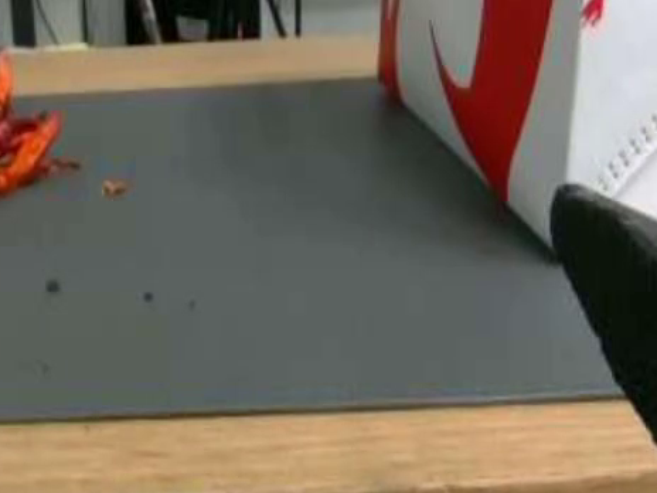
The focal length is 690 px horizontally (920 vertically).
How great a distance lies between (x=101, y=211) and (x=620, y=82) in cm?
21.6

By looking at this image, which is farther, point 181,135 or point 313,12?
point 313,12

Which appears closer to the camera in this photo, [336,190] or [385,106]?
[336,190]

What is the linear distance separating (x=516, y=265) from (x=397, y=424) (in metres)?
0.105

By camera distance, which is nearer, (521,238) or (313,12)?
(521,238)

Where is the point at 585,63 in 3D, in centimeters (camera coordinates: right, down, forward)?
(8.3, -4.6, 24.2)

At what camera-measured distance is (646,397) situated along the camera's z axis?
0.107 metres

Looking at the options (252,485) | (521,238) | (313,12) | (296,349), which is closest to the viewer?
(252,485)

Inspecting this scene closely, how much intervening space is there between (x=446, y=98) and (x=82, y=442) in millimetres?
259

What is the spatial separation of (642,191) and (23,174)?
28.0 centimetres

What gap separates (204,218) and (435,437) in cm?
15.1

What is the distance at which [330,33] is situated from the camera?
2832 mm

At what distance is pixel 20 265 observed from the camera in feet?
0.875

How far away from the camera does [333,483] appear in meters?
0.178

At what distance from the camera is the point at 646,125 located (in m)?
0.249

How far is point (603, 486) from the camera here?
0.187 metres

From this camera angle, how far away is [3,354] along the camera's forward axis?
21.3 cm

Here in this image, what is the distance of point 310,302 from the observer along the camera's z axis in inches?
9.95

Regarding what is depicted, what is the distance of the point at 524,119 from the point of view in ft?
0.945

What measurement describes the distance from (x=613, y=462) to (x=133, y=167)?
26.4cm

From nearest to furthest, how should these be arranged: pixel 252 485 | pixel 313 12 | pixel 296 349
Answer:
pixel 252 485, pixel 296 349, pixel 313 12

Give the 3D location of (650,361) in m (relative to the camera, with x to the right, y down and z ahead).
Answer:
(0.043, 0.012, 0.105)

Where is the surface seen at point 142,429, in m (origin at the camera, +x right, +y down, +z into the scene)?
(-0.052, 0.038, 0.189)
